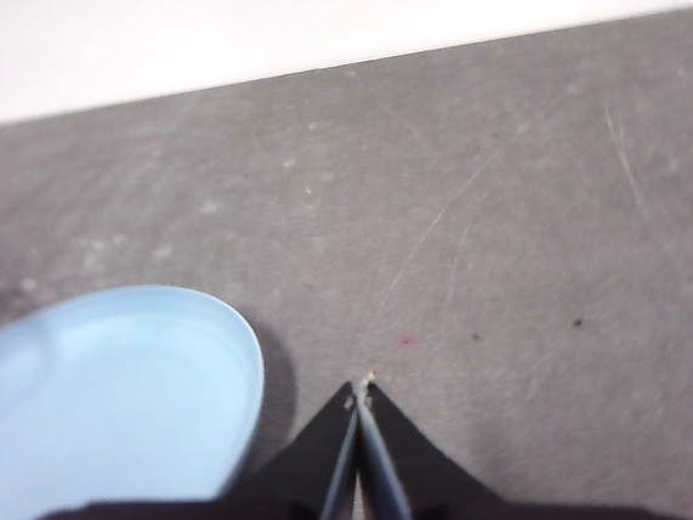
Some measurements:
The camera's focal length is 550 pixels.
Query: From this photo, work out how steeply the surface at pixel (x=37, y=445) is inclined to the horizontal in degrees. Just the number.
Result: 1
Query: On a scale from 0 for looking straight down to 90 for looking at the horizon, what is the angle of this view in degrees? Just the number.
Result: 55
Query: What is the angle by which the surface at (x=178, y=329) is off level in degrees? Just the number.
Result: 36
